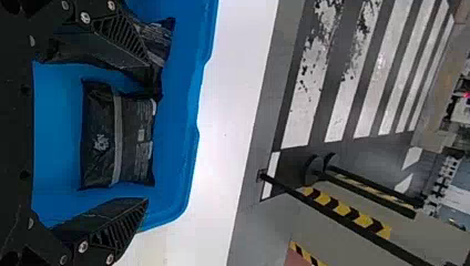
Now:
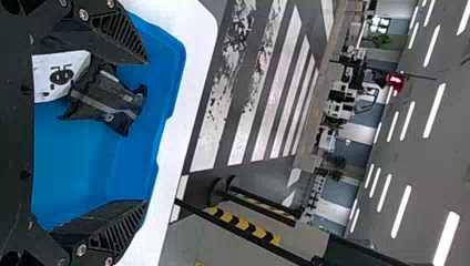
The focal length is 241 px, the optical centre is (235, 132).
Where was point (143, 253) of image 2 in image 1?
[208, 236]
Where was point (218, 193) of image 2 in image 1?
[314, 172]
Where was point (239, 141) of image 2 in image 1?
[339, 114]
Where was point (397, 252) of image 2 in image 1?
out of view
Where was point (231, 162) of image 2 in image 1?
[328, 138]
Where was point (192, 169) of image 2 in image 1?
[283, 145]
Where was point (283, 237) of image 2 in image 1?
[394, 229]
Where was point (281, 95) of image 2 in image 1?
[394, 57]
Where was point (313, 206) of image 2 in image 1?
[439, 194]
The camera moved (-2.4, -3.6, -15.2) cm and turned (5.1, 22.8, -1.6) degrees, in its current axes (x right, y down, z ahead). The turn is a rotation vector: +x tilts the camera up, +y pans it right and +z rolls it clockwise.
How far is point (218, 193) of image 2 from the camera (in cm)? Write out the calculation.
Same point in image 1: (314, 172)
Lens distortion: small
Corrected for the turn = (314, 172) rotated by (-5.1, -22.8, 1.6) degrees = (214, 193)
Parallax in x = 214 - 218 = -4 px, too small to triangulate
Depth ~ 260.1 cm
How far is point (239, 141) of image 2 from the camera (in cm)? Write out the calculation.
Same point in image 1: (339, 114)
Lens distortion: small
Corrected for the turn = (339, 114) rotated by (-5.1, -22.8, 1.6) degrees = (237, 138)
Parallax in y = 138 - 141 = -3 px, too small to triangulate
Depth ~ 284.6 cm
